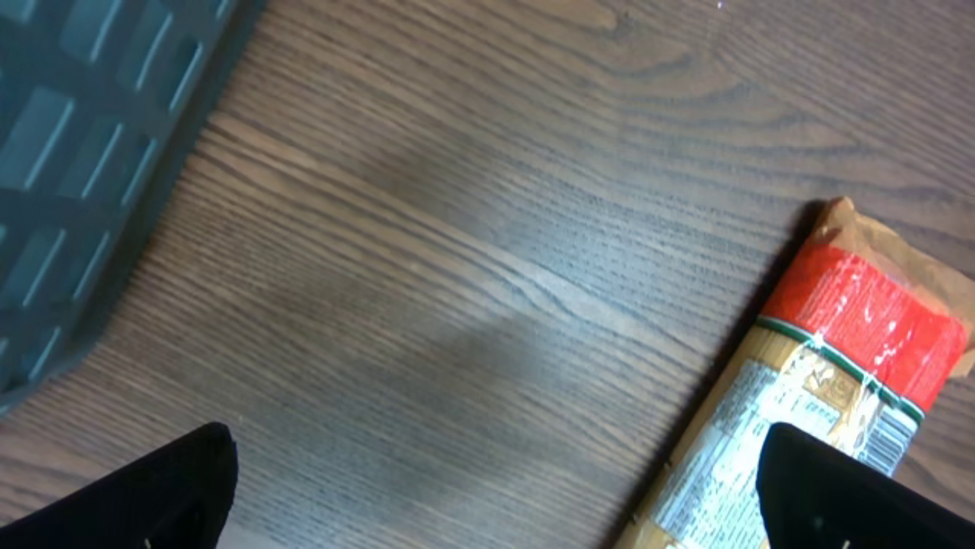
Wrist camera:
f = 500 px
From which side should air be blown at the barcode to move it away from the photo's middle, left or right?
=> Left
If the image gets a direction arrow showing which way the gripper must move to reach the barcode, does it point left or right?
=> Right
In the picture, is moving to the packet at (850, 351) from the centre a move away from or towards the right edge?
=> Towards
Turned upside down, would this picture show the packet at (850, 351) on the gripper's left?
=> Yes
